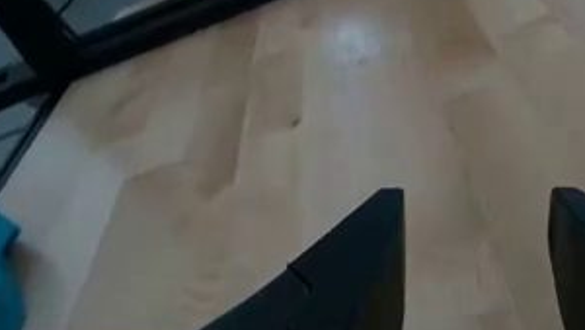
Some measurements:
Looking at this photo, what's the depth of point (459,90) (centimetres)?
35.9 centimetres
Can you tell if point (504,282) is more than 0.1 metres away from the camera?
Yes
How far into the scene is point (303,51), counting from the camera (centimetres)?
48.8 centimetres
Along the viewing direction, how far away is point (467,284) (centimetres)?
25.1 centimetres
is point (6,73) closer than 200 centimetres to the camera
Yes
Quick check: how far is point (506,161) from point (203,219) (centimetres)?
17.2 centimetres
